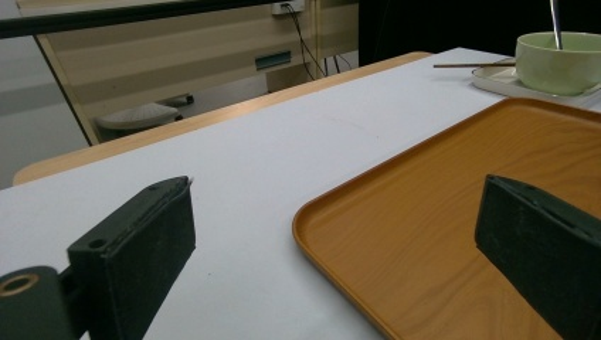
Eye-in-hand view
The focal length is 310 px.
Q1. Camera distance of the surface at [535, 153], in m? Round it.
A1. Estimated at 0.30 metres.

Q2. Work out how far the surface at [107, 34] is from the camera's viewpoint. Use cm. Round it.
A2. 111 centimetres.

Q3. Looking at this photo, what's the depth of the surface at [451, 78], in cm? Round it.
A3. Somewhere near 51 centimetres.

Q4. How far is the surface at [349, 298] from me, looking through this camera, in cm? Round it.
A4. Somewhere near 18 centimetres.

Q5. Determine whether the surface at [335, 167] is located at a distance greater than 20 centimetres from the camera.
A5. Yep

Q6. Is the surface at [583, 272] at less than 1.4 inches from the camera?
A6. Nope

